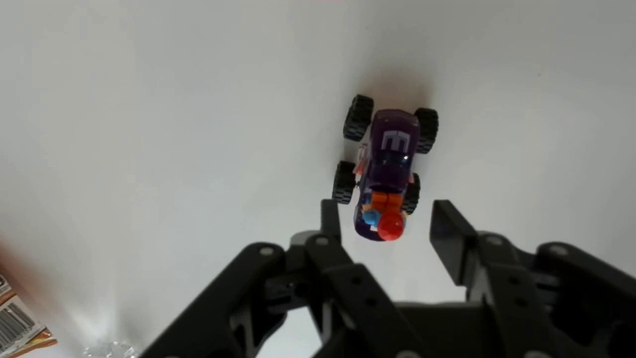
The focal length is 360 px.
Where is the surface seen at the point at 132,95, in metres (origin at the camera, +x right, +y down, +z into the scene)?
(-0.123, -0.056, 0.240)

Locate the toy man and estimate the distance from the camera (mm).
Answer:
(390, 225), 198 mm

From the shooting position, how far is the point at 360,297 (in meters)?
0.090

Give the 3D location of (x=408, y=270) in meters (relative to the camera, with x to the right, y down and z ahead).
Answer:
(0.067, 0.067, 0.274)

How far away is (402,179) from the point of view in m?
0.203

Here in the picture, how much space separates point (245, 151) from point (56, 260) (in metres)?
0.173

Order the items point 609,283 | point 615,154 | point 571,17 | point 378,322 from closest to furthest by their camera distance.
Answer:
point 378,322 → point 609,283 → point 571,17 → point 615,154

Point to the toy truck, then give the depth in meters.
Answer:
(390, 169), 0.202 meters

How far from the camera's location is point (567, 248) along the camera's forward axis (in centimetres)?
11.7

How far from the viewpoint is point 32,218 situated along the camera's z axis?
26.9cm

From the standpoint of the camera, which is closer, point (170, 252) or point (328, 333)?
point (328, 333)

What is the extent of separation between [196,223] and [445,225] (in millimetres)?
183

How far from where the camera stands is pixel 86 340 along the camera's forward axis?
30.0cm

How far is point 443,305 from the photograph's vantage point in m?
0.097

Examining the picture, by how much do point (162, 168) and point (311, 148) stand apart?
0.105 metres

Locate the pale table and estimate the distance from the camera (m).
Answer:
(174, 149), 0.250 m

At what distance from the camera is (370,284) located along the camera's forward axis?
95 millimetres

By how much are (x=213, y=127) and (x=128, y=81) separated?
0.199ft

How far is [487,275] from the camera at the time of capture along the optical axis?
99 millimetres

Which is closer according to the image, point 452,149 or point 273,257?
point 273,257

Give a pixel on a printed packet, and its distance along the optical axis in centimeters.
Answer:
(20, 320), 25.9 centimeters
